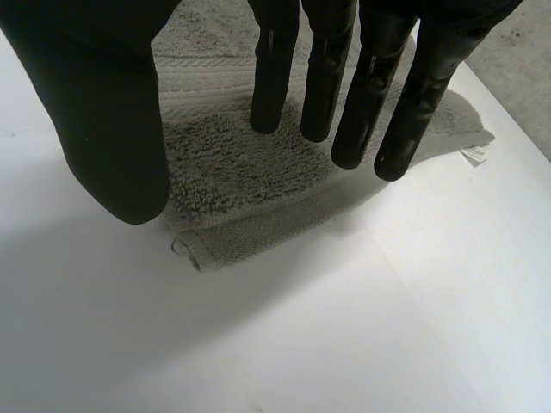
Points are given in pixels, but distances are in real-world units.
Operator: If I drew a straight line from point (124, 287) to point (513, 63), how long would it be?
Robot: 671 mm
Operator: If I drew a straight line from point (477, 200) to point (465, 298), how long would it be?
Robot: 128 mm
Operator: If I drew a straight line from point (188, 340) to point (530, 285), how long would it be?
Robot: 306 mm
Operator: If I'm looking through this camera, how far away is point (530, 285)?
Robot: 302 mm
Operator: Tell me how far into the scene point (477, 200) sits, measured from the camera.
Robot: 341 mm
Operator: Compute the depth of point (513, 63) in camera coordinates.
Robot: 555 mm
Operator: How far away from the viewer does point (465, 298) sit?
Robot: 257 mm
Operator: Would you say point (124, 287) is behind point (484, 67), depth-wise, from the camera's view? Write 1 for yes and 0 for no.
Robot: 0
